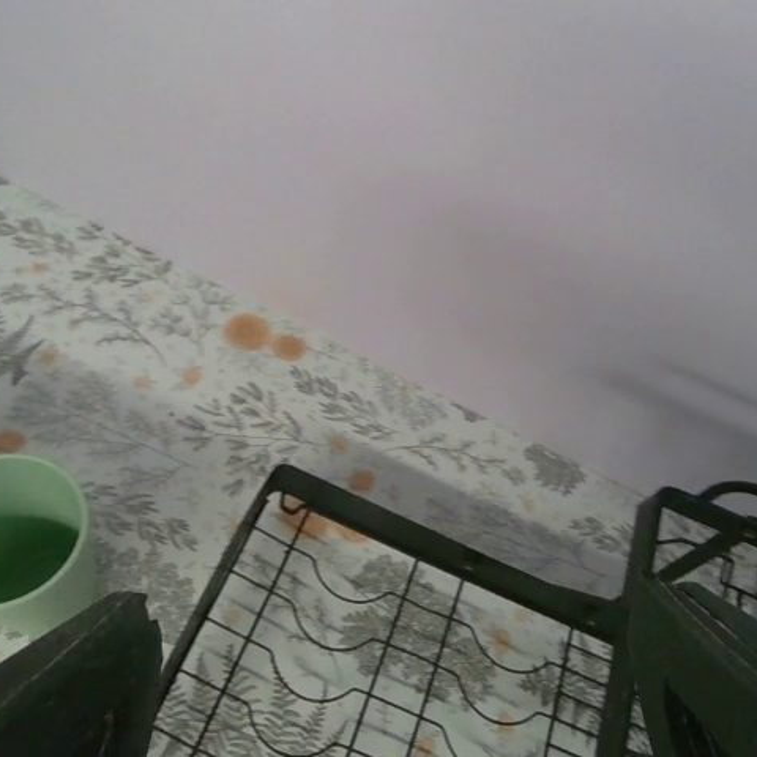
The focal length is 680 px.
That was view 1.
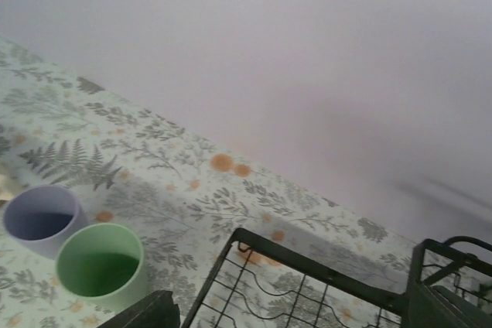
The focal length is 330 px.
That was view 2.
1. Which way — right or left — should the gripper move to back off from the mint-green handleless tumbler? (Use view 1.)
right
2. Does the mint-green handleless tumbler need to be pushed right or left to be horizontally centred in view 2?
right
